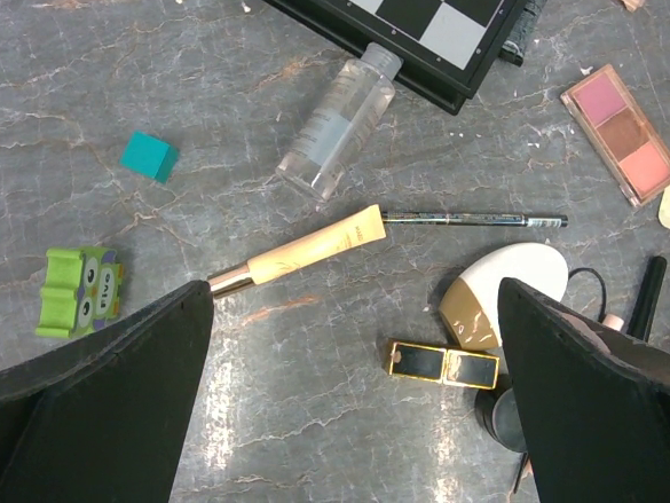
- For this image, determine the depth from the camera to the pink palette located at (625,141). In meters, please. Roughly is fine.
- 0.38 meters
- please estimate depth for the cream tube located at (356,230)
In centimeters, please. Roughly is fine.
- 34 centimeters
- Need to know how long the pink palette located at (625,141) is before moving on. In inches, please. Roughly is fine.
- 4 inches
